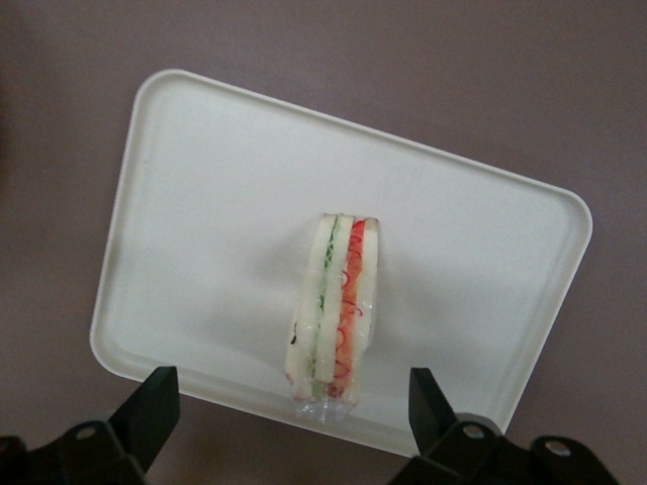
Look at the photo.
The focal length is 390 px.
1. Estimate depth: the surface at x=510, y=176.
Looks like 31.6 centimetres.
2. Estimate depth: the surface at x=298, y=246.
Looks like 33.2 centimetres.
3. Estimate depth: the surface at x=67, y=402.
Looks like 36.7 centimetres.
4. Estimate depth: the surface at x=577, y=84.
Looks like 30.3 centimetres.
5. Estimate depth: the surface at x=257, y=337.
Looks like 34.9 centimetres.
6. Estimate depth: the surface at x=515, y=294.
Looks like 33.5 centimetres.
